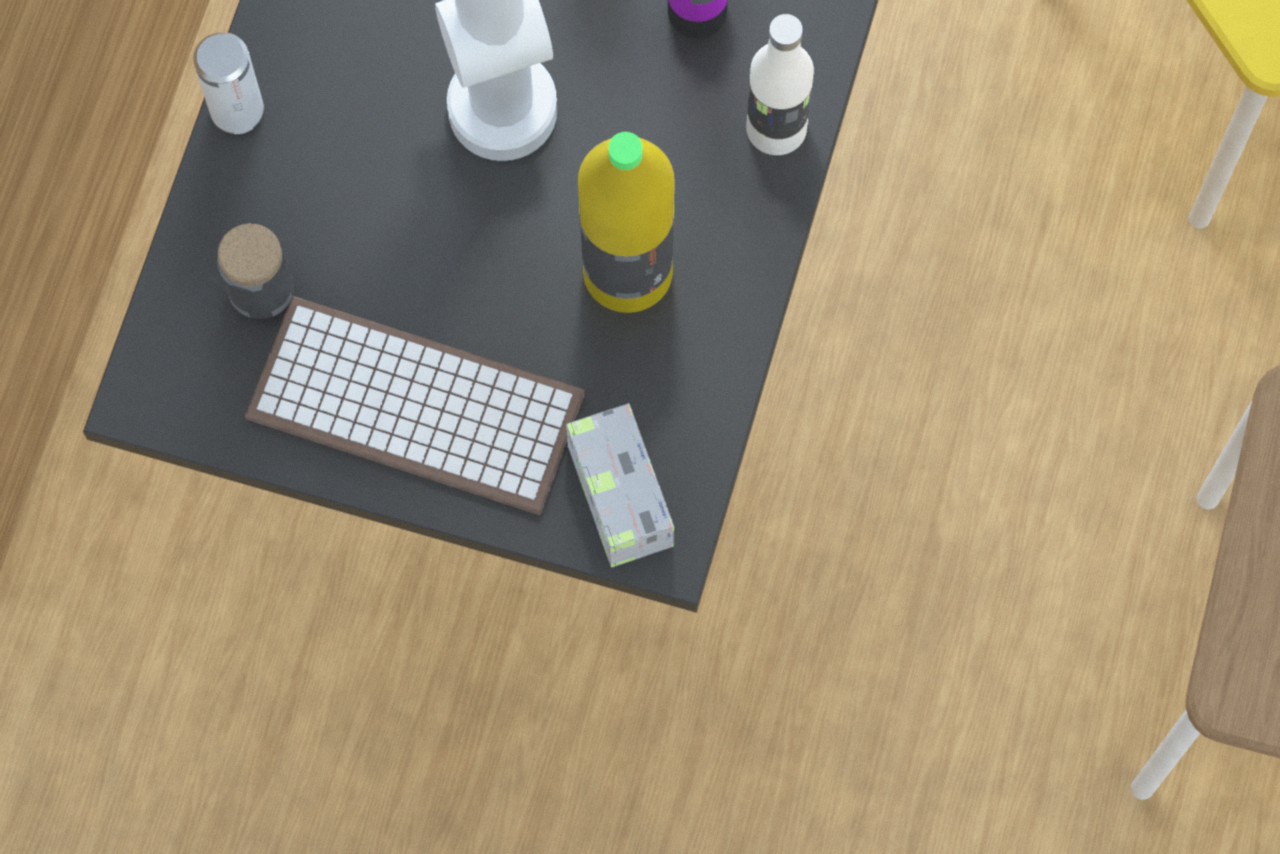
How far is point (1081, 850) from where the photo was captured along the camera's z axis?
3.849 metres

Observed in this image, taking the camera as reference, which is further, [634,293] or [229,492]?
[229,492]

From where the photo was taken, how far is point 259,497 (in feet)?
13.081

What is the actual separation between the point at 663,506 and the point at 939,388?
44.21 inches

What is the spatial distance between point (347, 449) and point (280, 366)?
0.348 feet

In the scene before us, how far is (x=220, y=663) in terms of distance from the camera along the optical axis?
392.3 centimetres

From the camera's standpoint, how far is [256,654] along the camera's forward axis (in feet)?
12.881

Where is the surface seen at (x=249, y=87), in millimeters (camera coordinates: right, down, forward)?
(-378, -329, 3081)

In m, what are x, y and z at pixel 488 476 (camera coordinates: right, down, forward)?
(-0.145, 0.047, 3.037)

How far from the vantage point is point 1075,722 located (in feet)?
12.786

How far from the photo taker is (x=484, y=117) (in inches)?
122.57

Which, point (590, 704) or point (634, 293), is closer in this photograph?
point (634, 293)

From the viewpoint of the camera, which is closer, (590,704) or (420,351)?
(420,351)

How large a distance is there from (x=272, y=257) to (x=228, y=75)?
0.182m

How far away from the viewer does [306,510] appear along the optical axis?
3.982m

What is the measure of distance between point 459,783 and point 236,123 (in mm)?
1059

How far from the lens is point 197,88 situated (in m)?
4.155
